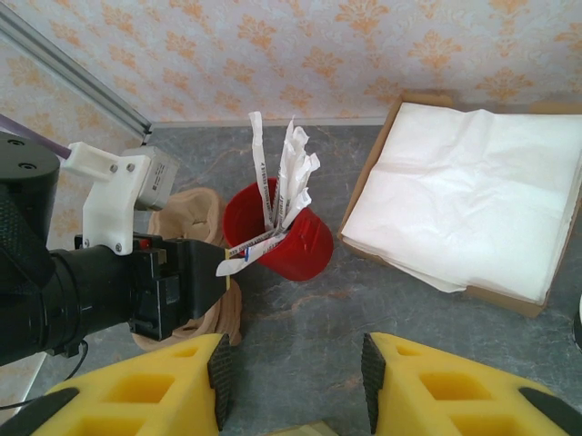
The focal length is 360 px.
The sideways correction needed to align the end effector with the white napkin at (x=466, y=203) is 180 mm to the right.
Along where the gripper points, the separation between its tips and the white napkin is 273 mm.
